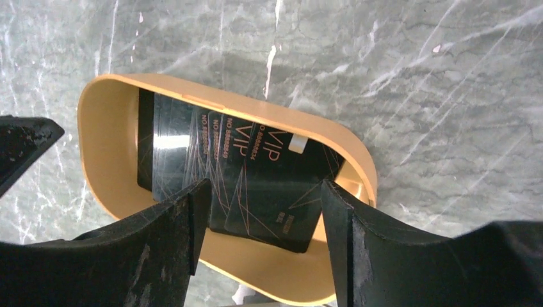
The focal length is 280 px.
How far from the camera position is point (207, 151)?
7.01 inches

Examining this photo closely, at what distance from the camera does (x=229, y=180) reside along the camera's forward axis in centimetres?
17.9

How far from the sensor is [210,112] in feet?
0.553

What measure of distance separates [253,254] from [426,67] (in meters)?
0.147

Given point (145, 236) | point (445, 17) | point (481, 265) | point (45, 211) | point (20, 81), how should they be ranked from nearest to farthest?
point (481, 265) < point (145, 236) < point (445, 17) < point (20, 81) < point (45, 211)

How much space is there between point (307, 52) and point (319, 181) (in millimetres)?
74

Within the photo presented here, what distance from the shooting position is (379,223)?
0.085m

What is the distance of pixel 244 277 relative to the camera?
16.5 centimetres

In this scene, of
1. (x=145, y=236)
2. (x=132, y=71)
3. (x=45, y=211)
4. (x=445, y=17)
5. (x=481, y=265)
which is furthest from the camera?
(x=45, y=211)

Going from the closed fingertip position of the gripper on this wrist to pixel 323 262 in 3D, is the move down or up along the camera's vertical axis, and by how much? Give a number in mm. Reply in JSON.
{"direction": "down", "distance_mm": 51}

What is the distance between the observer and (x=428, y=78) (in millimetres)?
137

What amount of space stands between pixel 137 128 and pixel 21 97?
0.541ft

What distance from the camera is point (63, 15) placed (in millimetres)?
216

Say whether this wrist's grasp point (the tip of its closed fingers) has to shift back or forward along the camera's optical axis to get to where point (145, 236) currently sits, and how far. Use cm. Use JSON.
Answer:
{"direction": "back", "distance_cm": 7.1}

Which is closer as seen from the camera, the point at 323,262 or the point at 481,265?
the point at 481,265

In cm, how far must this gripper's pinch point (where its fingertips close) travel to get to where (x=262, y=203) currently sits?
3.0

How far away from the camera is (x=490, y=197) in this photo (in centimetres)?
14.1

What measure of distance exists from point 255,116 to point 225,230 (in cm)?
9.4

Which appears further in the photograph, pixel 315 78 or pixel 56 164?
pixel 56 164

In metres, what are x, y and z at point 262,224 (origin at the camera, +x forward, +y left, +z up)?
(0.181, 0.009, -0.047)

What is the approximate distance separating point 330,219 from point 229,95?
0.300 ft

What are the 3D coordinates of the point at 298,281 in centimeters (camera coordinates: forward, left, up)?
(16.5, -1.3, -7.7)

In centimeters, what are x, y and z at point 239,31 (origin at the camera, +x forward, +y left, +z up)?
(16.6, 2.2, 7.3)

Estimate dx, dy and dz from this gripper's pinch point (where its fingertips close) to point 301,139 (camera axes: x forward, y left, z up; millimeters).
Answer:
(8, -20, 26)

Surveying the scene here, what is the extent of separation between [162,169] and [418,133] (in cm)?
16.6

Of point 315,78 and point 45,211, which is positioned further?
point 45,211

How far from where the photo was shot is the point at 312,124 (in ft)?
0.444
